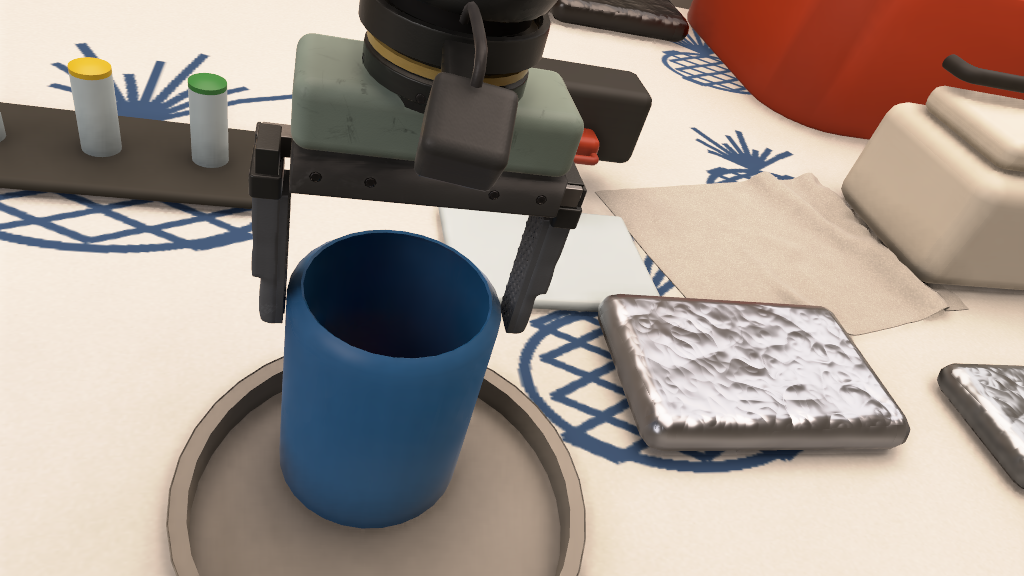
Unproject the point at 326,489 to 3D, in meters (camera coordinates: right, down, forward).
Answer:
(-0.096, 0.105, 0.369)

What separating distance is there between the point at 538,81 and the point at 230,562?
278mm

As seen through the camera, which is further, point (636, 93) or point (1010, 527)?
point (636, 93)

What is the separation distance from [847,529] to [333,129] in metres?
0.420

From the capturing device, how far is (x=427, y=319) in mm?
418

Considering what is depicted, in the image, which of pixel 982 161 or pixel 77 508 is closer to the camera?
pixel 77 508

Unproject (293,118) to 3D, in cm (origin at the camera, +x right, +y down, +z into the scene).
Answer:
(-7.9, -6.1, 25.7)

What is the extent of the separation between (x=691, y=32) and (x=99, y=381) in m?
1.065

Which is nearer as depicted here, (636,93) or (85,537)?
(85,537)

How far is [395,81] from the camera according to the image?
0.251 m

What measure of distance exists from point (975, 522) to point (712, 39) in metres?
0.852

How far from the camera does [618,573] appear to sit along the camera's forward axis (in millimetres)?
408

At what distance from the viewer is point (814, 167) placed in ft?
2.952

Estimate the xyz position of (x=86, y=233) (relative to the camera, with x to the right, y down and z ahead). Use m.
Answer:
(-0.306, -0.039, 0.510)

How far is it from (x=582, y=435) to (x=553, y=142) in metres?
0.255

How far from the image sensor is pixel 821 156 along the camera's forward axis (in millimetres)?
931

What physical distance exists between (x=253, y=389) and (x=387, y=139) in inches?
8.48

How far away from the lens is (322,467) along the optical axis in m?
0.359

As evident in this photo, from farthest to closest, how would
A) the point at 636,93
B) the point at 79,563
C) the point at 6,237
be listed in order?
the point at 636,93 → the point at 6,237 → the point at 79,563

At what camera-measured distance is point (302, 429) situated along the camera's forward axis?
35.2 centimetres

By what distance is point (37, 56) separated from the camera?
667mm

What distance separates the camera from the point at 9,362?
41.7 centimetres

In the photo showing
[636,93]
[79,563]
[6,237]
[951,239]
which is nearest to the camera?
[79,563]
